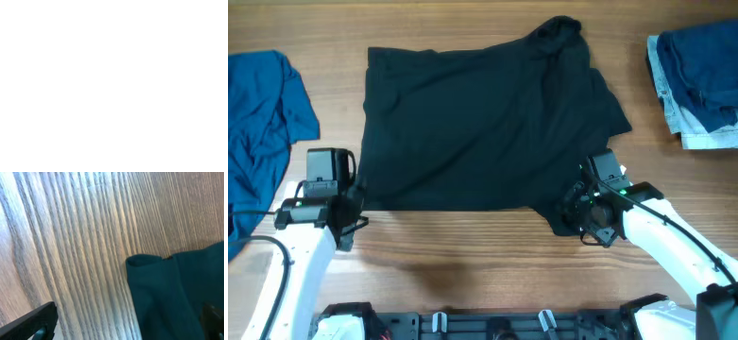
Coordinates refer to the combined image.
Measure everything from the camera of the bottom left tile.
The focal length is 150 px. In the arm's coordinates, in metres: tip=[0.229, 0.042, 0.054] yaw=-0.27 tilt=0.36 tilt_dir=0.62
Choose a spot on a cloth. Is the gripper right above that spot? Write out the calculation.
Cloth: at (204, 284)
Spot straight below the gripper: (114, 277)
Offset right in the image ≈ 0.112 m
Offset up in the image ≈ -0.016 m
Image right, in the arm's axes = (cos(yaw), sin(yaw)) = (cos(-0.27), sin(-0.27)) = (0.964, -0.267)
Image up, in the arm's axes = (-sin(yaw), cos(yaw)) = (0.267, 0.964)
Move = offset right × image right + offset up × image up = 0.112 × (0.964, -0.267) + (-0.016) × (0.267, 0.964) = (0.104, -0.045) m
Goal = tip + move = (0.229, 0.042) + (0.104, -0.045) = (0.333, -0.003) m
Length of the move = √(0.104² + (-0.045)²) = 0.113 m
Lined up (within 0.02 m)? 0.113 ≥ 0.02, so no
